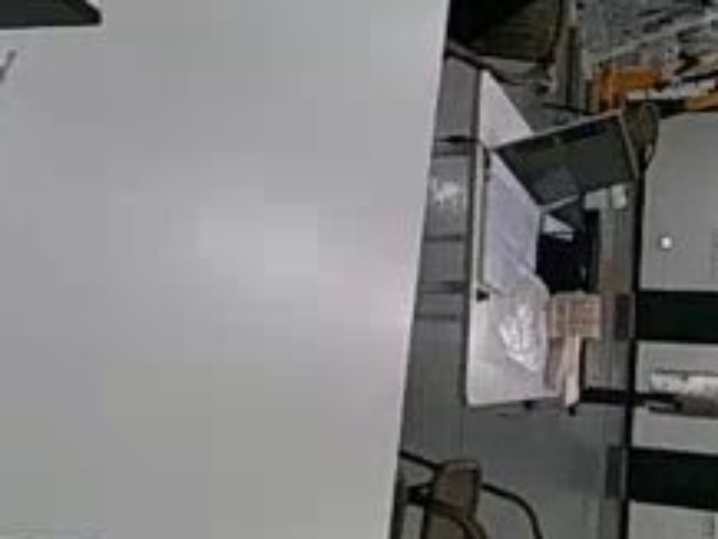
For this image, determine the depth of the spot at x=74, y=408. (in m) Looks like 0.34 meters.
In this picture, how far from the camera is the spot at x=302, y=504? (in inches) It's 21 inches away.
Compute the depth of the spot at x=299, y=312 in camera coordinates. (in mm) Roughly 523 millimeters.
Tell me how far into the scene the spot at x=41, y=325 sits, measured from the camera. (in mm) I'd say 329 millimeters.
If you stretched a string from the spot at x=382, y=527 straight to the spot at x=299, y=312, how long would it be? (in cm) They're about 25 centimeters apart.
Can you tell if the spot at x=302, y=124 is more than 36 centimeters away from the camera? Yes
